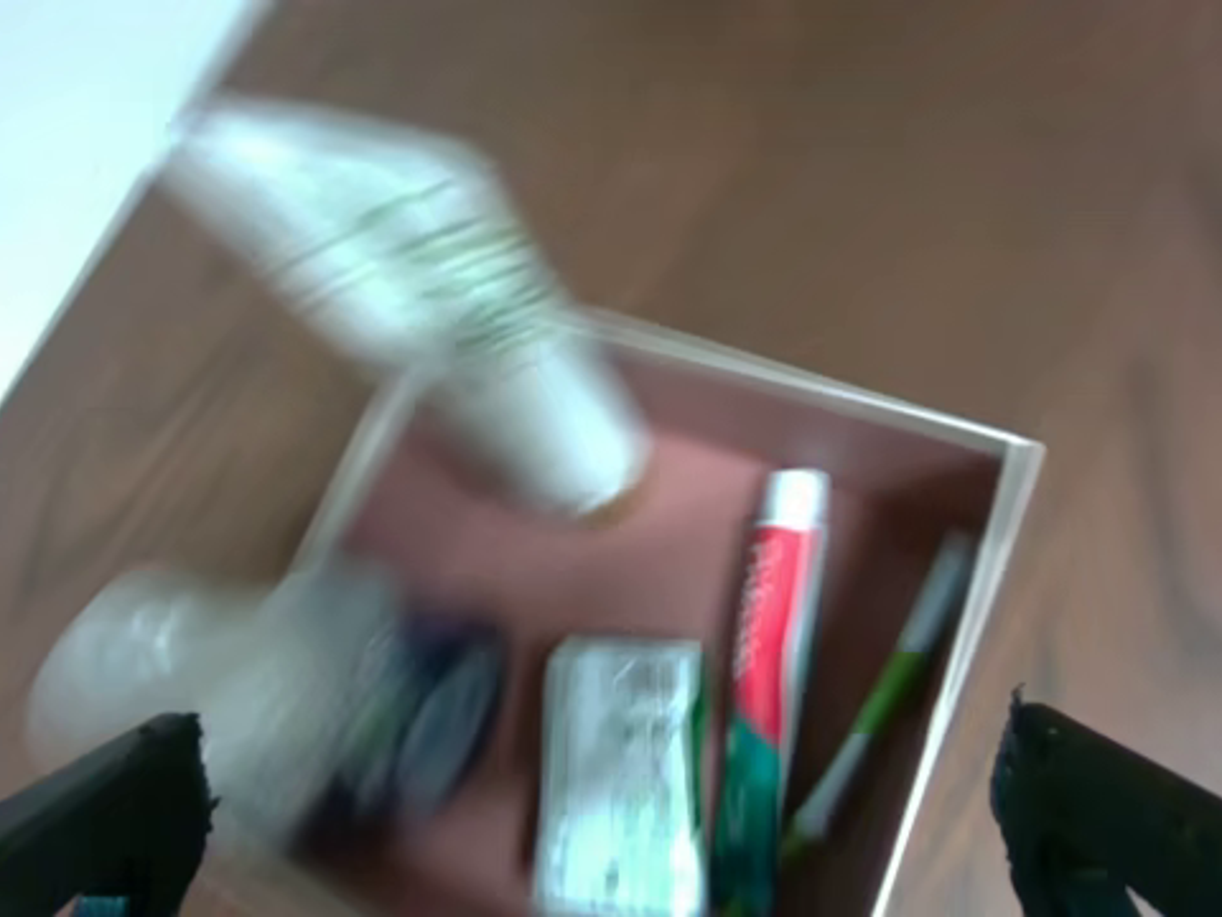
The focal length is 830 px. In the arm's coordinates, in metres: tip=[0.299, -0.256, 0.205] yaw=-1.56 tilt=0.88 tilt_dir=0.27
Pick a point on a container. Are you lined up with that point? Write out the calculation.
Container: pixel (930, 472)
Spot straight below the gripper: (757, 783)
Error right in the picture ≈ 0.062 m
Error up in the picture ≈ 0.089 m
Picture right, in the arm's axes = (cos(yaw), sin(yaw)) = (cos(-1.56), sin(-1.56)) = (0.011, -1.000)
Picture up, in the arm's axes = (-sin(yaw), cos(yaw)) = (1.000, 0.011)
Move = error right × picture right + error up × picture up = 0.062 × (0.011, -1.000) + 0.089 × (1.000, 0.011) = (0.090, -0.061) m
Goal = tip + move = (0.299, -0.256) + (0.090, -0.061) = (0.389, -0.317) m
Distance to move = √(0.090² + (-0.061)²) = 0.109 m
Lined up (within 0.02 m)? 0.109 ≥ 0.02, so no
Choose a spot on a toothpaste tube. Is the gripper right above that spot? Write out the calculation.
Toothpaste tube: pixel (790, 536)
Spot straight below the gripper: (757, 783)
Error right in the picture ≈ 0.016 m
Error up in the picture ≈ 0.084 m
Picture right, in the arm's axes = (cos(yaw), sin(yaw)) = (cos(-1.56), sin(-1.56)) = (0.011, -1.000)
Picture up, in the arm's axes = (-sin(yaw), cos(yaw)) = (1.000, 0.011)
Move = error right × picture right + error up × picture up = 0.016 × (0.011, -1.000) + 0.084 × (1.000, 0.011) = (0.084, -0.015) m
Goal = tip + move = (0.299, -0.256) + (0.084, -0.015) = (0.383, -0.271) m
Distance to move = √(0.084² + (-0.015)²) = 0.085 m
Lined up (within 0.02 m)? 0.085 ≥ 0.02, so no
